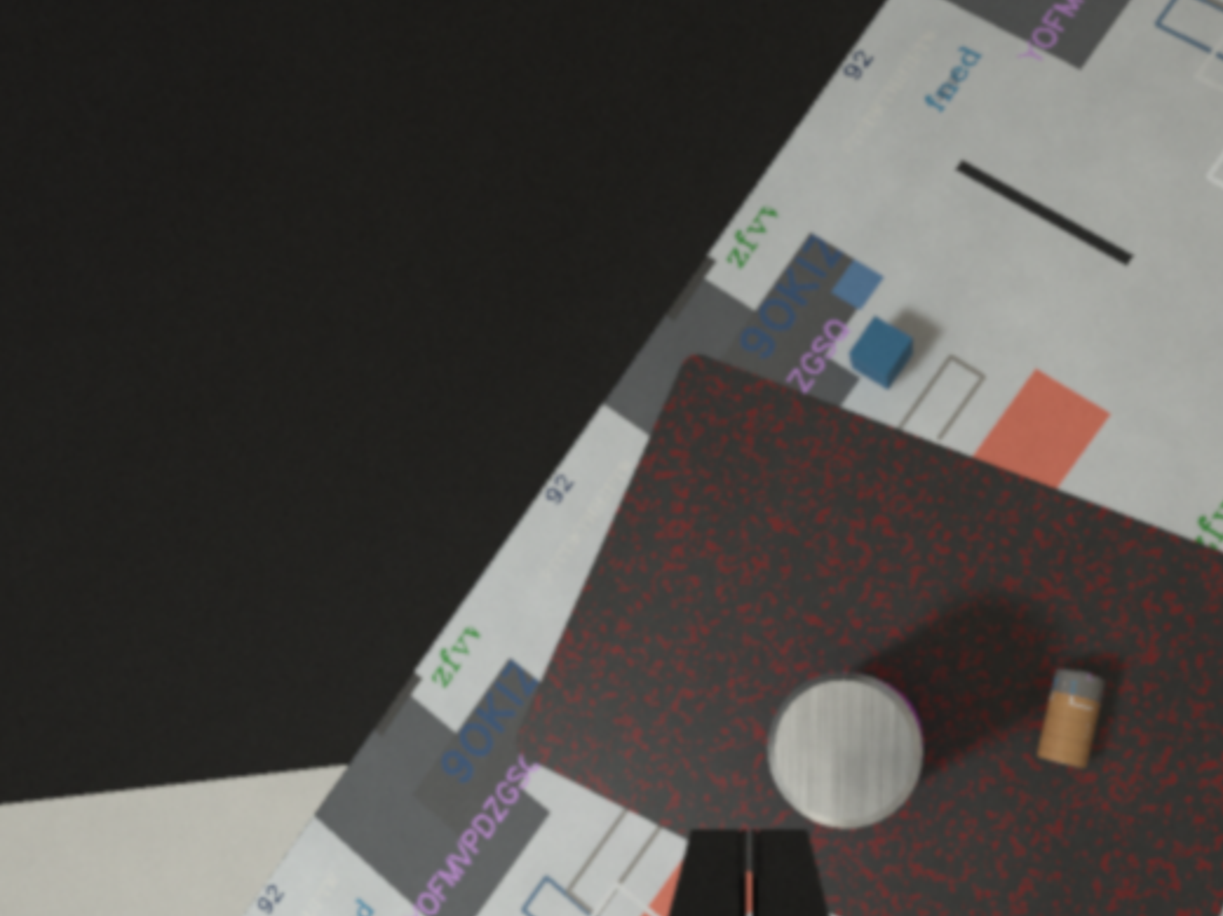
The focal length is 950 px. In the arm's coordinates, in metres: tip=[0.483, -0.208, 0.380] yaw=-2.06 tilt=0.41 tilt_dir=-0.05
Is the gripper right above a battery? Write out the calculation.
Battery: pixel (1071, 717)
Going straight down, the gripper lands at: (860, 768)
Offset right in the picture: about 0.109 m
Offset up in the picture: about 0.024 m
Picture right, in the arm's axes = (cos(yaw), sin(yaw)) = (cos(-2.06), sin(-2.06)) = (-0.470, -0.883)
Picture up, in the arm's axes = (-sin(yaw), cos(yaw)) = (0.883, -0.470)
Move = offset right * picture right + offset up * picture up = 0.109 * (-0.470, -0.883) + 0.024 * (0.883, -0.470) = (-0.030, -0.108) m
Goal = tip + move = (0.483, -0.208) + (-0.030, -0.108) = (0.453, -0.316) m
Distance to move = sqrt((-0.030)^2 + (-0.108)^2) = 0.112 m
Lined up (within 0.02 m)? 0.112 >= 0.02, so no
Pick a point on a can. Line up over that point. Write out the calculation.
Can: pixel (846, 750)
Going straight down, the gripper lands at: (860, 768)
Offset right in the picture: about -0.007 m
Offset up in the picture: about 0.009 m
Picture right, in the arm's axes = (cos(yaw), sin(yaw)) = (cos(-2.06), sin(-2.06)) = (-0.470, -0.883)
Picture up, in the arm's axes = (-sin(yaw), cos(yaw)) = (0.883, -0.470)
Move = offset right * picture right + offset up * picture up = -0.007 * (-0.470, -0.883) + 0.009 * (0.883, -0.470) = (0.011, 0.002) m
Goal = tip + move = (0.483, -0.208) + (0.011, 0.002) = (0.494, -0.206) m
Distance to move = sqrt(0.011^2 + 0.002^2) = 0.011 m
Already lined up (within 0.02 m)? 0.011 < 0.02, so yes
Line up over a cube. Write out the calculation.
Cube: pixel (881, 353)
Going straight down, the gripper lands at: (860, 768)
Offset right in the picture: about 0.009 m
Offset up in the picture: about 0.234 m
Picture right, in the arm's axes = (cos(yaw), sin(yaw)) = (cos(-2.06), sin(-2.06)) = (-0.470, -0.883)
Picture up, in the arm's axes = (-sin(yaw), cos(yaw)) = (0.883, -0.470)
Move = offset right * picture right + offset up * picture up = 0.009 * (-0.470, -0.883) + 0.234 * (0.883, -0.470) = (0.202, -0.118) m
Goal = tip + move = (0.483, -0.208) + (0.202, -0.118) = (0.685, -0.326) m
Distance to move = sqrt(0.202^2 + (-0.118)^2) = 0.234 m
Already lined up (within 0.02 m)? 0.234 >= 0.02, so no
